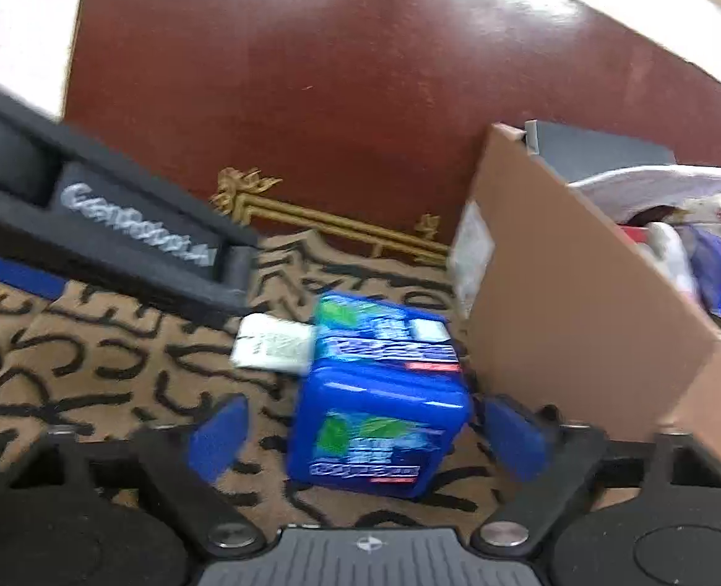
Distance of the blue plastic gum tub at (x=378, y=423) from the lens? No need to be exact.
14 centimetres
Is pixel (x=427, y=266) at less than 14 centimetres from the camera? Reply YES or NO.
NO
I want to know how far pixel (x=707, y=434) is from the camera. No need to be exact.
10 centimetres
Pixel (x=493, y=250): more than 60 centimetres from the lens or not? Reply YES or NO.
NO
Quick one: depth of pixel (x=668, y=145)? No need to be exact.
31 centimetres
